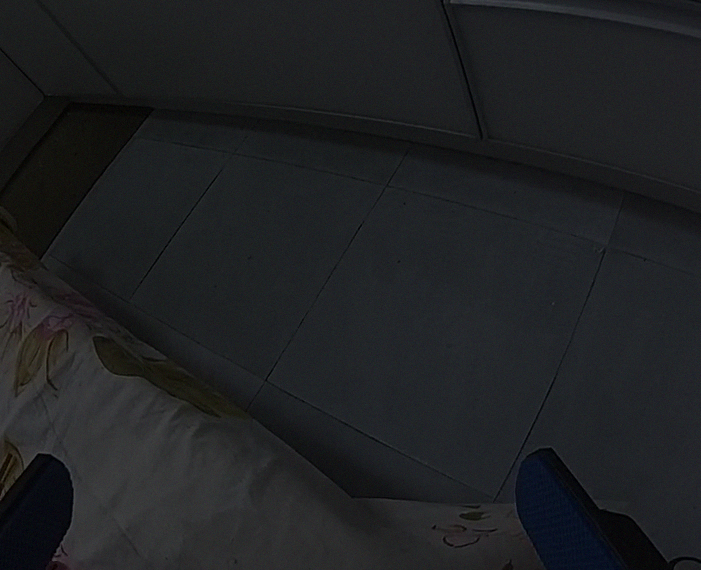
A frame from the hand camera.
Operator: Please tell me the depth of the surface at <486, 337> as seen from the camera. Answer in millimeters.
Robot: 562 millimetres
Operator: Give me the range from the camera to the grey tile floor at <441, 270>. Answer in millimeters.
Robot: 622 millimetres
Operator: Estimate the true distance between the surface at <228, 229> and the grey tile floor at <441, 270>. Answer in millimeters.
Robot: 326 millimetres
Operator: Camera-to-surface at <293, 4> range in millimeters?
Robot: 532 millimetres
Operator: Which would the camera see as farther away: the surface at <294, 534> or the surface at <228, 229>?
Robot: the surface at <228, 229>
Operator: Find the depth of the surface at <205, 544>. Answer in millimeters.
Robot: 216 millimetres
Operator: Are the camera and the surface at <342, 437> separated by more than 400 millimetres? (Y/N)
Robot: Y
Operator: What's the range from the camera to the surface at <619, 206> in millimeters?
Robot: 579 millimetres
